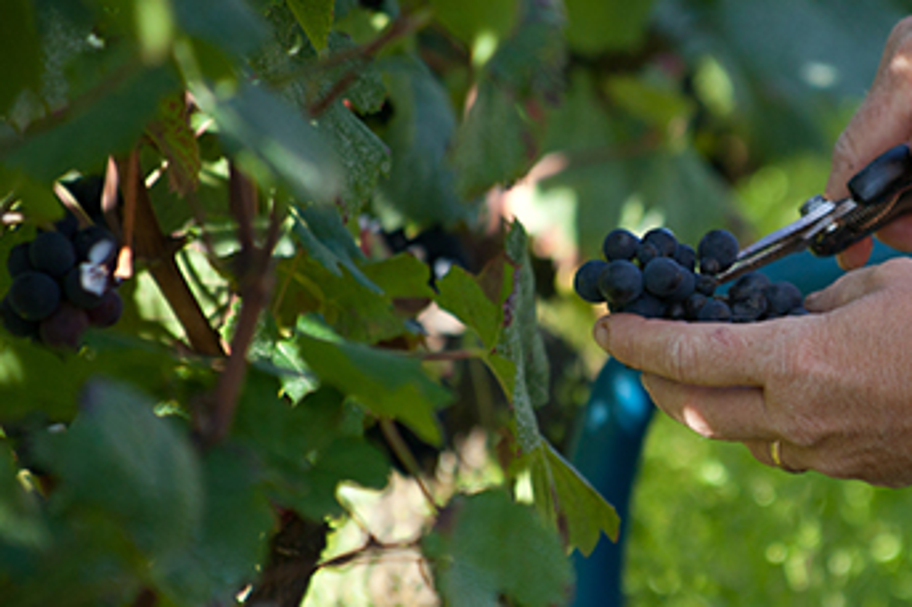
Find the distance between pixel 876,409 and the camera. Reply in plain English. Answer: Looks like 862 mm.
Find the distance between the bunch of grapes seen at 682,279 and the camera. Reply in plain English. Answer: Looks like 861 mm.
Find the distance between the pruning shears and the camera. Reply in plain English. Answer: Looks like 943 mm.
